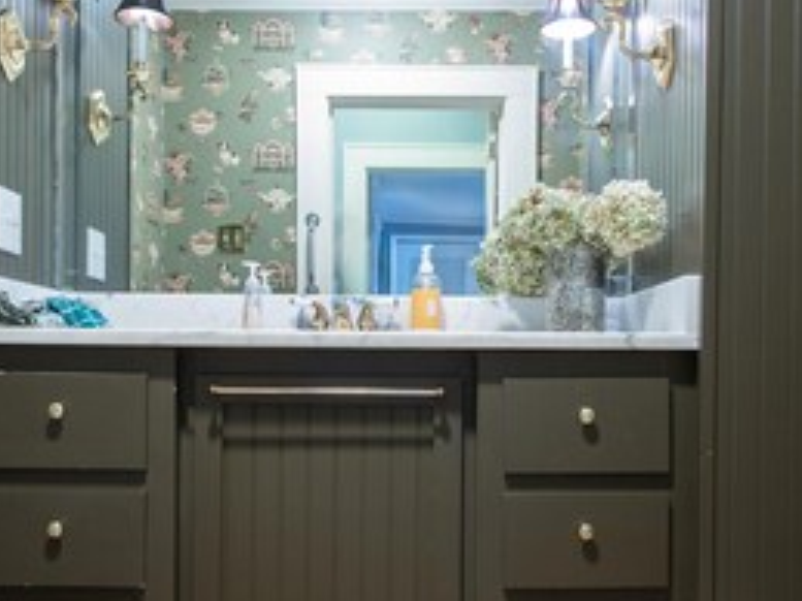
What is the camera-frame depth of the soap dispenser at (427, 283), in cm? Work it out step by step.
Edge pixels: (426, 245), (425, 331)
Physical size parallel to the image plane ~ 19.9 cm
Size in the image = sqrt((426 - 425)**2 + (331 - 245)**2) = 86 px
Focal length ~ 980 px
Depth = focal length * physical size / size in the image = 980 * 19.9 / 86 = 226.8 cm
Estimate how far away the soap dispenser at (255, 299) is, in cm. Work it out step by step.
Edge pixels: (257, 262), (254, 328)
Physical size parallel to the image plane ~ 15.4 cm
Size in the image = sqrt((257 - 254)**2 + (328 - 262)**2) = 66 px
Depth = focal length * physical size / size in the image = 980 * 15.4 / 66 = 228.7 cm
